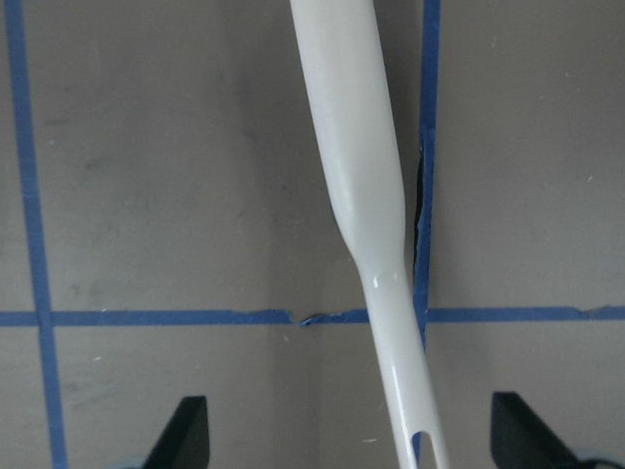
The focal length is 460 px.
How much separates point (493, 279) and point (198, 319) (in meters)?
0.192

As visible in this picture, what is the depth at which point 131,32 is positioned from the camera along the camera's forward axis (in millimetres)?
264

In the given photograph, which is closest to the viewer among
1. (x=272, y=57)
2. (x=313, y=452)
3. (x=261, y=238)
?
(x=272, y=57)

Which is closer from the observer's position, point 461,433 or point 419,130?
point 419,130

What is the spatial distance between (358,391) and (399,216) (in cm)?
13.8

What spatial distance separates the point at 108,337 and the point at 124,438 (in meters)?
0.072

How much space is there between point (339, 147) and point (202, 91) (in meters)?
0.099

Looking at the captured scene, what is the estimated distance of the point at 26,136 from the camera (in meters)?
0.272

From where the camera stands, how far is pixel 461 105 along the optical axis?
10.91 inches

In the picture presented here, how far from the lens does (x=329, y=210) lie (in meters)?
0.287

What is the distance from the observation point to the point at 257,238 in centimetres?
28.9

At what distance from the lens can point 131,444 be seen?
0.311 meters

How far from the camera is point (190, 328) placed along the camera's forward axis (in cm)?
29.8

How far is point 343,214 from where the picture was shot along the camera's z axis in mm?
234

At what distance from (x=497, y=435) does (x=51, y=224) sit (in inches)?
10.47

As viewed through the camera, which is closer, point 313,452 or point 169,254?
point 169,254

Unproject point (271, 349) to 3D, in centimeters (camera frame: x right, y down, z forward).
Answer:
(-2.6, 7.5, 30.3)

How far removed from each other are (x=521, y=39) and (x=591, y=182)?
10.0 centimetres

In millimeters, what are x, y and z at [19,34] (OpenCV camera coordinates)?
(-166, -113, 261)

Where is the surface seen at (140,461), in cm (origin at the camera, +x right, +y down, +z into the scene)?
(-11.6, 15.4, 31.4)

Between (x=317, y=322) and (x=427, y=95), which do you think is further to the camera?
(x=317, y=322)

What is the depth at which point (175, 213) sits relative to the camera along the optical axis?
284mm

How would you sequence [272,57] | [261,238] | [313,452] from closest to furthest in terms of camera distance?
[272,57] → [261,238] → [313,452]
